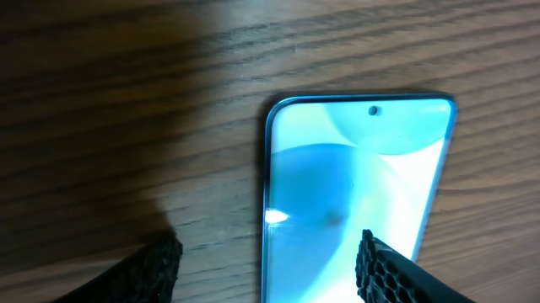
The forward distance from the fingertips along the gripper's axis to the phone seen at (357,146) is 1.7 cm.
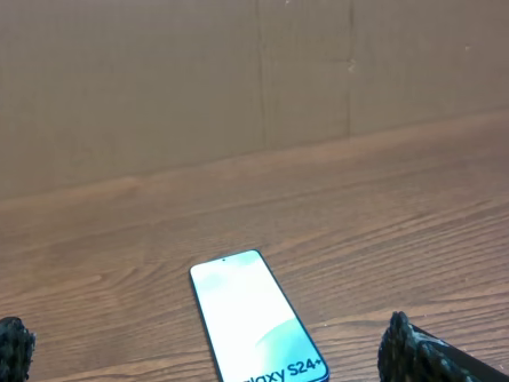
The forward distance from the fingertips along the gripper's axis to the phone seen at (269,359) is 12.7 cm.
